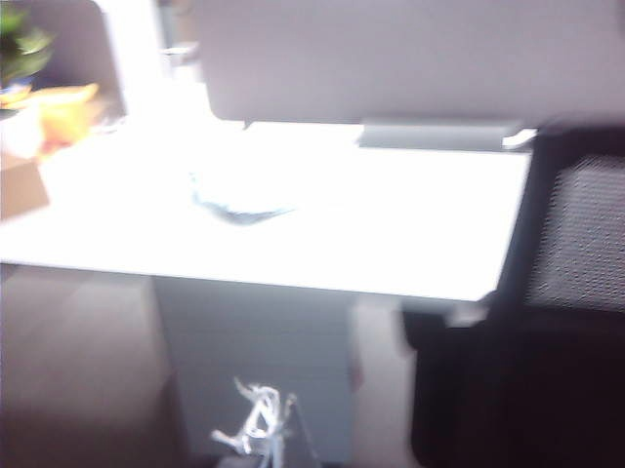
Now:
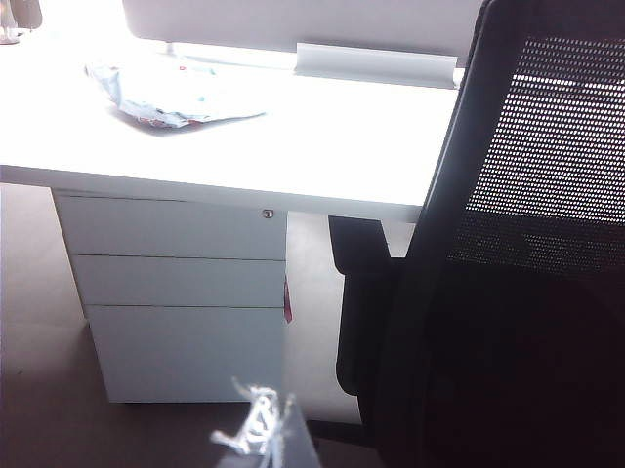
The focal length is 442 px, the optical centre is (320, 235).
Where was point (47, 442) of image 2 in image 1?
out of view
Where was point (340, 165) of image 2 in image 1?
[402, 247]
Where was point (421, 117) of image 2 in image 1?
[484, 188]
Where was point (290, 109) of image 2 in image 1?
[355, 186]
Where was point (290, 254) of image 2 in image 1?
[357, 310]
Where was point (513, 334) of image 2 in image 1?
[587, 425]
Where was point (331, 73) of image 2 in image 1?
[394, 143]
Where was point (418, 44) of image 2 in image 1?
[480, 111]
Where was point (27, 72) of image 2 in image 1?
[128, 159]
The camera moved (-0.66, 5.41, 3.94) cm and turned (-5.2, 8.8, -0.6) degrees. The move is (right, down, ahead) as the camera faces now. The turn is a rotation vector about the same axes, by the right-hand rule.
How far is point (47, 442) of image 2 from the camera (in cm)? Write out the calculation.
In image 1: out of view, so can't triangulate
Depth ≈ 97.0 cm
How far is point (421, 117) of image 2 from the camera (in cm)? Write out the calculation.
In image 1: (484, 188)
Lens distortion: small
Corrected for the turn = (484, 188) rotated by (5.2, -8.8, 0.6) degrees = (413, 151)
Shift in y = 151 − 117 = 34 px
Pixels from centre = 151 − 235 = -84 px
Depth = (focal length × move down − pixels from centre × move ahead) / shift = (442 × 5.41 − (-84) × 3.94) / 34 = (2391.22 − (-330.96)) / 34 = 2722.18 / 34 = 80.1 cm
